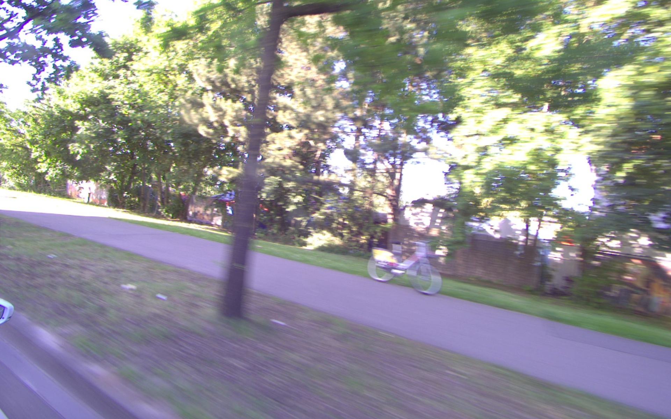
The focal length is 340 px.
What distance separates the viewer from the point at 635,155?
7539 millimetres

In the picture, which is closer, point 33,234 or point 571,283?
point 33,234

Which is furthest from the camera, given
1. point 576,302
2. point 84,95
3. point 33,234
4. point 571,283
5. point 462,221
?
point 84,95

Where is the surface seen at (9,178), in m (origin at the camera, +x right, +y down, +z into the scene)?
(-33.03, -3.95, 34.83)

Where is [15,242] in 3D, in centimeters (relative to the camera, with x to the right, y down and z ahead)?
(-662, 47, 711)

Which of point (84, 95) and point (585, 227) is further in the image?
point (84, 95)

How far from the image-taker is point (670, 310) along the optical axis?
11019 millimetres

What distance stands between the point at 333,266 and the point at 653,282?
10.7 meters

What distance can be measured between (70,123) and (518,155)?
23.3 meters

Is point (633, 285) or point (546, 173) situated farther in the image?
point (633, 285)

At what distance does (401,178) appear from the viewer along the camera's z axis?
55.8 ft

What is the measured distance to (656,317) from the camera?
1110cm

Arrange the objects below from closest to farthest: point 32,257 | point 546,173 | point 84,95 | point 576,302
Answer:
point 32,257 → point 546,173 → point 576,302 → point 84,95

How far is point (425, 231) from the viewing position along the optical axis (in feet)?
49.6

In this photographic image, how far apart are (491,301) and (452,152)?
225 inches

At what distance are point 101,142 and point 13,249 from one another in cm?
1516

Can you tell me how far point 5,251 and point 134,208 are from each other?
24.8m

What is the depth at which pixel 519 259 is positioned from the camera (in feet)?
43.3

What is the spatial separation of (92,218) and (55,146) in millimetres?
12831

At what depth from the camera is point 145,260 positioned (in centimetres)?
687

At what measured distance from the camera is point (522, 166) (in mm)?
9676

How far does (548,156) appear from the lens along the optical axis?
941cm

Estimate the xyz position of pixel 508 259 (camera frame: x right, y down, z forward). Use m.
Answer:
(6.66, 1.54, 13.40)
